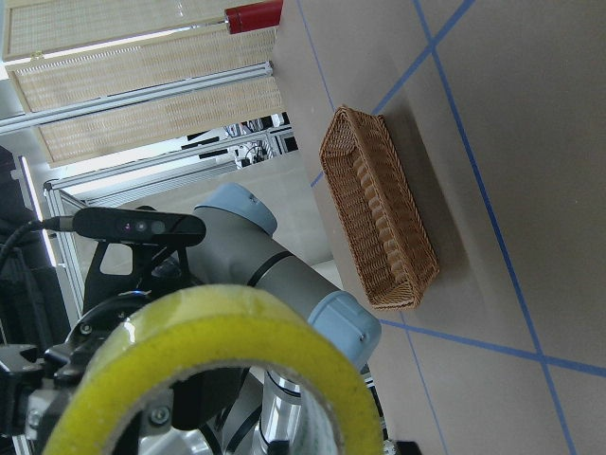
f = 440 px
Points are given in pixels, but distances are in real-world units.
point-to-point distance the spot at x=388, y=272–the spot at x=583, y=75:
55.1 centimetres.
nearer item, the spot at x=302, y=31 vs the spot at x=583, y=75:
The spot at x=583, y=75.
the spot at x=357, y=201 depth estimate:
88.5 centimetres.
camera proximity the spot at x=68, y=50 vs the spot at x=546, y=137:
The spot at x=546, y=137.
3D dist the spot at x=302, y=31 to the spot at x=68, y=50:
110.1 centimetres.
